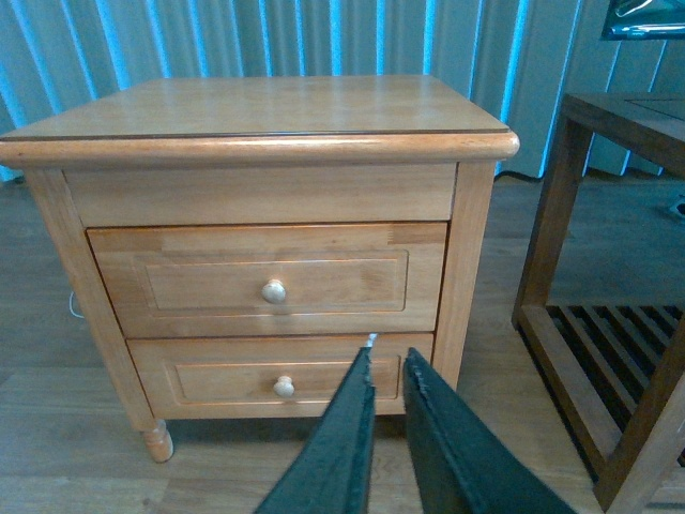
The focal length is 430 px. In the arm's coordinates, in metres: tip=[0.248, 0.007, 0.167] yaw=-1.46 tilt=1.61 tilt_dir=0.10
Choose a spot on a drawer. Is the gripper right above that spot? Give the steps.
Drawer: pixel (186, 281)
Going straight down, the gripper lands: below the image
Offset right in the image ≈ -0.184 m
Offset up in the image ≈ 0.326 m
Image right, in the arm's axes = (cos(yaw), sin(yaw)) = (cos(-1.46), sin(-1.46)) = (0.111, -0.994)
Image up, in the arm's axes = (-sin(yaw), cos(yaw)) = (0.994, 0.111)
Move = offset right × image right + offset up × image up = -0.184 × (0.111, -0.994) + 0.326 × (0.994, 0.111) = (0.304, 0.219) m
Goal = tip + move = (0.248, 0.007) + (0.304, 0.219) = (0.552, 0.226) m
Length of the move = √(0.304² + 0.219²) = 0.375 m
Lined up (within 0.02 m)? 0.375 ≥ 0.02, so no
